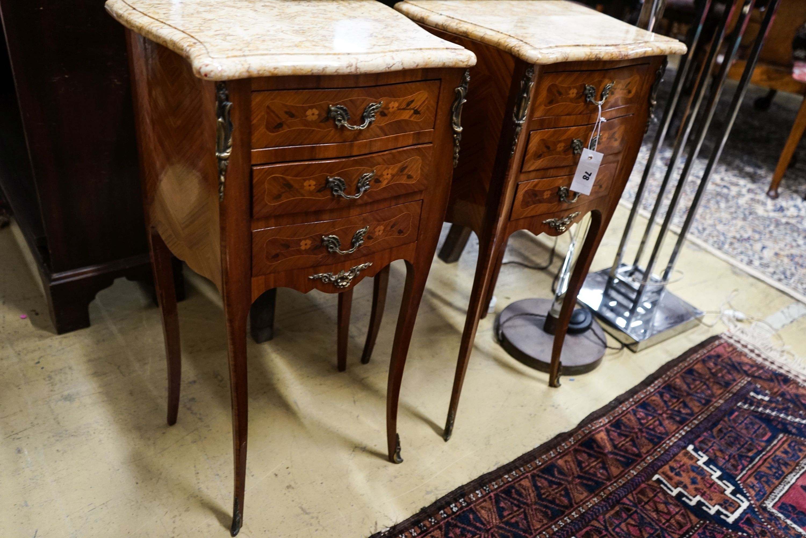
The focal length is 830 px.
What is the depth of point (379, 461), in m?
1.512
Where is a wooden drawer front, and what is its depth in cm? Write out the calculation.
Location: (322, 129)
Edge pixels: (253, 123), (435, 103)
Apparent size = sqrt((435 - 253)^2 + (123 - 103)^2) = 183 px
Physical size: about 24.2 cm
Depth = focal length * physical size / apparent size = 830 * 24.2 / 183 = 109.8 cm
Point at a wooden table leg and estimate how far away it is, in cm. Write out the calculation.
Location: (473, 319)
Edge pixels: (446, 440), (491, 234)
Apparent size = sqrt((491 - 446)^2 + (440 - 234)^2) = 211 px
Physical size: about 37.1 cm
Depth = focal length * physical size / apparent size = 830 * 37.1 / 211 = 145.9 cm
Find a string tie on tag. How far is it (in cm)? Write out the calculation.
Location: (596, 131)
Edge pixels: (589, 158), (601, 106)
Apparent size = sqrt((601 - 589)^2 + (158 - 106)^2) = 53 px
Physical size: about 8.9 cm
Depth = focal length * physical size / apparent size = 830 * 8.9 / 53 = 139.4 cm
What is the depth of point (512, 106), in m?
1.280
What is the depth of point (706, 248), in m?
2.408
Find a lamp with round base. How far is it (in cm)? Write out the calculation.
Location: (539, 341)
Edge pixels: (496, 322), (604, 352)
Apparent size = sqrt((604 - 496)^2 + (352 - 322)^2) = 112 px
Physical size: about 25.2 cm
Depth = focal length * physical size / apparent size = 830 * 25.2 / 112 = 186.8 cm
